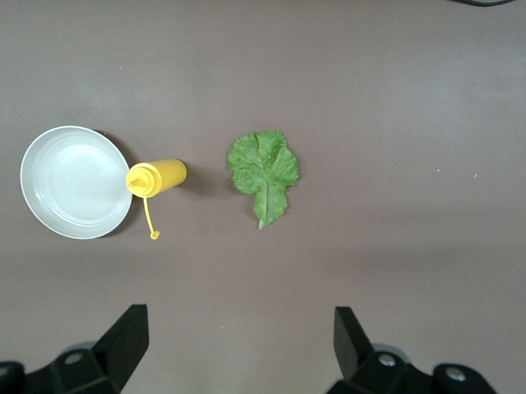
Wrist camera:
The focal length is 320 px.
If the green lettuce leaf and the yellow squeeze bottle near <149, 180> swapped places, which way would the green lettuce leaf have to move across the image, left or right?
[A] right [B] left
[B]
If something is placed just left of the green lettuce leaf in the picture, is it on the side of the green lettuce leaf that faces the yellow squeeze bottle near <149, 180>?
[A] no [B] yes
[B]
